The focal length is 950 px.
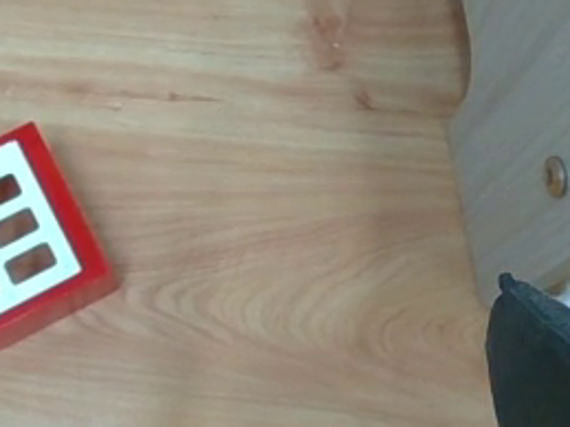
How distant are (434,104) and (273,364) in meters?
0.12

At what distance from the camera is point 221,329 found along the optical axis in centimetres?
35.7

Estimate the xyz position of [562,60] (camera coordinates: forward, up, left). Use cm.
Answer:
(26.5, 4.2, -7.6)

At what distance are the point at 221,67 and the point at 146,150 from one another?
0.05m

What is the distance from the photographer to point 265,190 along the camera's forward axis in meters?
0.37

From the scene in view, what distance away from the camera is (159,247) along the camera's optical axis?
1.192 ft

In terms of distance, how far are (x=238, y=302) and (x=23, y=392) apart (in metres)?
0.09

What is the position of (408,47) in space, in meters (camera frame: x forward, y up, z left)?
(0.393, 0.069, -0.050)

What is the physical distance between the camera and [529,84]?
0.29 metres

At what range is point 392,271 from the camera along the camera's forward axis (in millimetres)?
368

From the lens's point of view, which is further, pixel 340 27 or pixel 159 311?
pixel 340 27

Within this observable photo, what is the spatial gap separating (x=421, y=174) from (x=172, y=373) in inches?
4.87

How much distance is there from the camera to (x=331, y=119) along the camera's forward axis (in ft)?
1.25

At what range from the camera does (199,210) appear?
368 millimetres

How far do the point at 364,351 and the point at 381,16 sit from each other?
0.454 ft

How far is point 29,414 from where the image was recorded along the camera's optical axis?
1.127ft

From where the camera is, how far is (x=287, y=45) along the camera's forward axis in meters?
0.39

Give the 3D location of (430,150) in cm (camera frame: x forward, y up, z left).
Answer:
(38.2, 2.5, -5.7)

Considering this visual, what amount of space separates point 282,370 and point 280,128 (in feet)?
0.31

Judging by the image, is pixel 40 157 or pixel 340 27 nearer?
pixel 40 157
